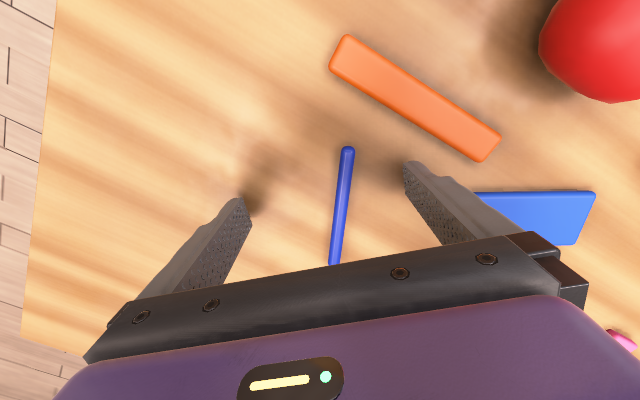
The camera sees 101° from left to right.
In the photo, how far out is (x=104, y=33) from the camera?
15.6 centimetres

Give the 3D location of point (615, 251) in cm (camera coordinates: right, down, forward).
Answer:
(23.6, 4.1, 21.3)

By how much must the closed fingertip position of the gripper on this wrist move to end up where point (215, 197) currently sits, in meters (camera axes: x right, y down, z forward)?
(-0.080, 0.001, 0.013)

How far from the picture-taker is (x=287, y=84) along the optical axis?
0.166 metres

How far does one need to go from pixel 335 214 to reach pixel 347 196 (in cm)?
1.7

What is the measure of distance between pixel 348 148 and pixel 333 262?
0.092 m

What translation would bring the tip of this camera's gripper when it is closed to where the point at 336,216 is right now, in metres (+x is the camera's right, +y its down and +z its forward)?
(0.010, 0.015, 0.009)

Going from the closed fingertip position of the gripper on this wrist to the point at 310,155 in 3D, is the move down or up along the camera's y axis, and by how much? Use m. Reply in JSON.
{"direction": "up", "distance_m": 0.028}

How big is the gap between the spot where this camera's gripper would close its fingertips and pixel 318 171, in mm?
18

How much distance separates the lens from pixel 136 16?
0.499 ft

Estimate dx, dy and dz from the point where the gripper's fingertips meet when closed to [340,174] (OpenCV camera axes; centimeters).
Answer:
(1.2, -1.5, -0.3)

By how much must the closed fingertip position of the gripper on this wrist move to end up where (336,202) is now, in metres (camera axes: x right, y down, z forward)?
(0.009, 0.005, 0.006)

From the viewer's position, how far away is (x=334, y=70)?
0.155m

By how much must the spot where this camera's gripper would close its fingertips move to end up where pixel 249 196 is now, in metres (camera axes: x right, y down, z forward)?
(-0.055, 0.000, 0.012)

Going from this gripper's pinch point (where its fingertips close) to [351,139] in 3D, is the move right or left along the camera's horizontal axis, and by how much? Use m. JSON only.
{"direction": "right", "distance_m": 0.019}

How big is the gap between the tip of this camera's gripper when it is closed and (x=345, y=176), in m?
0.020

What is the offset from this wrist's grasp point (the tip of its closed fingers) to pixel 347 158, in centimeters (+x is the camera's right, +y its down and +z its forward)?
(1.6, -2.5, -0.9)

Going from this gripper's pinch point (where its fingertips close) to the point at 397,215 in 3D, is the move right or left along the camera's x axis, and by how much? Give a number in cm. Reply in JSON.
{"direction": "right", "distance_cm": 5.6}

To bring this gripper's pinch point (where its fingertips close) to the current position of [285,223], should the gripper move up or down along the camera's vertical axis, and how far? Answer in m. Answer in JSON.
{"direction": "down", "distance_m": 0.021}
